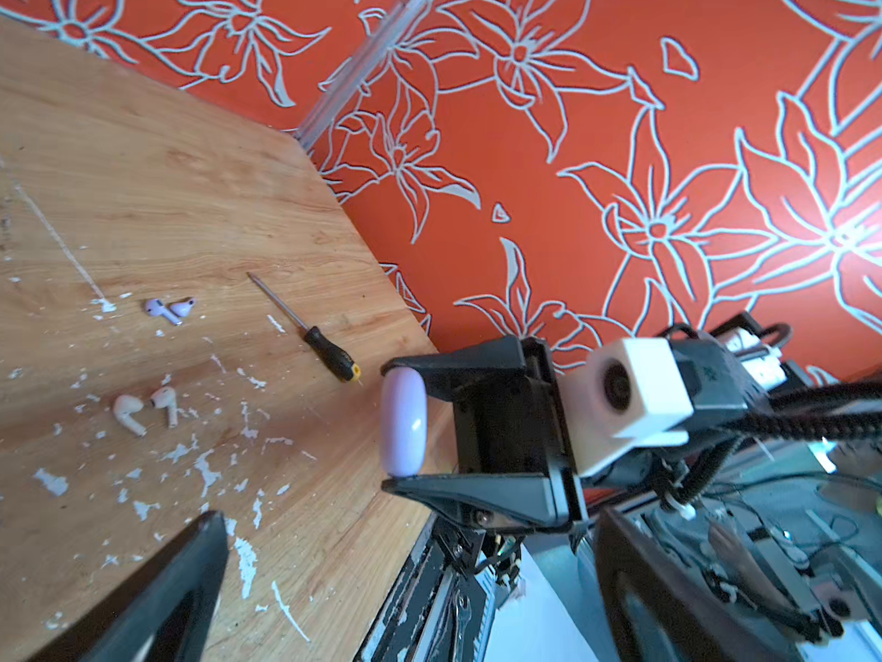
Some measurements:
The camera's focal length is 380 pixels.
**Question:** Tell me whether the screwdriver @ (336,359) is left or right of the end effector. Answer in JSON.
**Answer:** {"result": "left"}

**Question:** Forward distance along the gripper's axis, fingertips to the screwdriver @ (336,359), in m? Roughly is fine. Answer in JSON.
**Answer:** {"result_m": 0.35}

